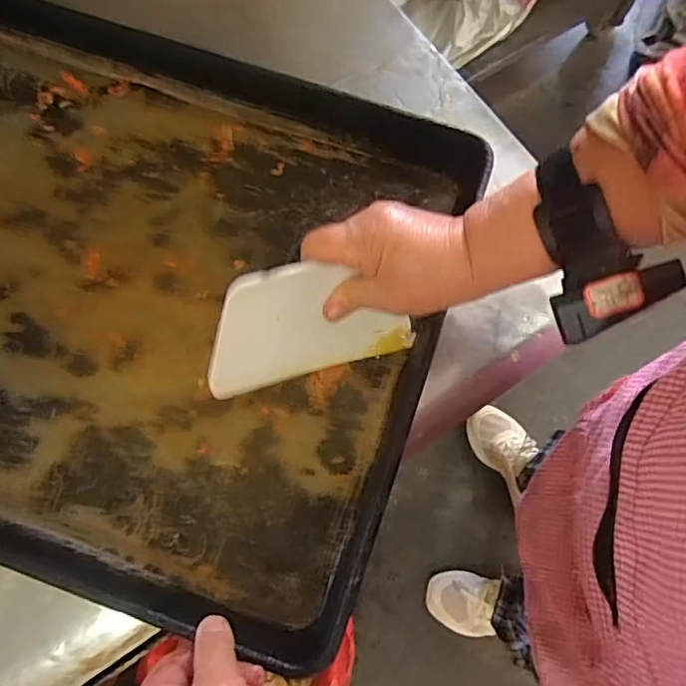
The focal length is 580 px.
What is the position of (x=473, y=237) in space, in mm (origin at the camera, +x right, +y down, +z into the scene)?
(77, -62, 339)

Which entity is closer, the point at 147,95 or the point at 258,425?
the point at 258,425

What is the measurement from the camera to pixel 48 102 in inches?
19.94

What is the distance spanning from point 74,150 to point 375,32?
29.2cm

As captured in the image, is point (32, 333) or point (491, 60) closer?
point (32, 333)

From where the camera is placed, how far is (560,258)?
0.32 metres

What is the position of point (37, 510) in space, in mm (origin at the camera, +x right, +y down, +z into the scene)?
(-213, 116, 402)

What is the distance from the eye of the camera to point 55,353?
439 millimetres

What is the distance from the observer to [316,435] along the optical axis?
1.384 ft

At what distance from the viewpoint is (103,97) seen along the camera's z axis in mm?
507

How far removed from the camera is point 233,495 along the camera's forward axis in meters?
0.41

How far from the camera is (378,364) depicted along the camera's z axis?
436 mm

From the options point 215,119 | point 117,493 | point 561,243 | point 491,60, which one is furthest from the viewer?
point 491,60

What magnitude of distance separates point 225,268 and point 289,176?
0.317ft

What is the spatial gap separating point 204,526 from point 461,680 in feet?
2.77

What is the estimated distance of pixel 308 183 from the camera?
0.48 metres

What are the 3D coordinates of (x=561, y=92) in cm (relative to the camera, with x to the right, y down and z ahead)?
(54.8, -62.8, 144.6)

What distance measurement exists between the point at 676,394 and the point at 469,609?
2.709ft

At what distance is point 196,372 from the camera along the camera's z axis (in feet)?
1.43

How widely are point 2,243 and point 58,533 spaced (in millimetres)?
233

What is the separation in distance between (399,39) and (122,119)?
0.26 m

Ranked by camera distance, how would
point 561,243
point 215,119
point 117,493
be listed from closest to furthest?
point 561,243
point 117,493
point 215,119

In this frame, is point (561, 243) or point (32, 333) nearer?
point (561, 243)
